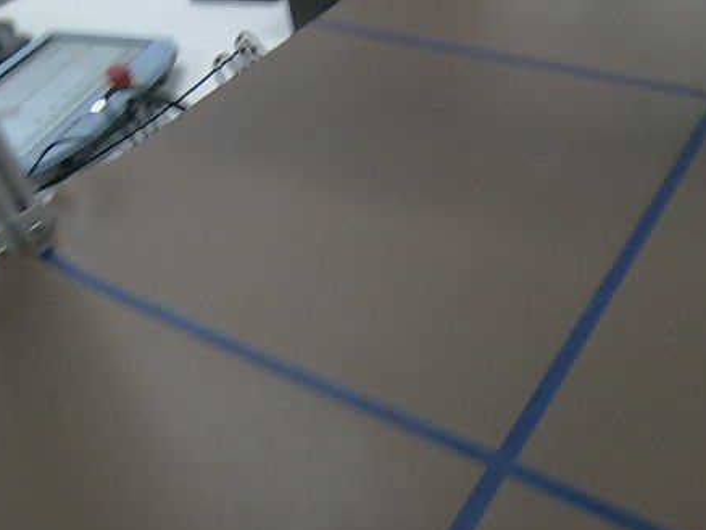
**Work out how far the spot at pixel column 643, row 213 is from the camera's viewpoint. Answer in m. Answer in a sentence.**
The camera is separated from the spot at pixel column 643, row 213 by 0.530 meters.

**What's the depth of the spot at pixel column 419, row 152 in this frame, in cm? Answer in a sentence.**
From where the picture was taken, the spot at pixel column 419, row 152 is about 62.3 centimeters away.

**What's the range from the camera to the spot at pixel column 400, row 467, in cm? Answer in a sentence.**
The spot at pixel column 400, row 467 is at a depth of 38.6 centimeters.

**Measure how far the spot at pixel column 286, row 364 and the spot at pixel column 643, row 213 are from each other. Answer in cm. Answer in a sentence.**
The straight-line distance between the spot at pixel column 286, row 364 and the spot at pixel column 643, row 213 is 27.4 centimeters.

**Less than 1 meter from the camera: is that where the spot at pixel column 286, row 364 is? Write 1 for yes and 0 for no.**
1

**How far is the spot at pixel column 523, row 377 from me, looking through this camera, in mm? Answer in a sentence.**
The camera sees the spot at pixel column 523, row 377 at a depth of 426 millimeters.

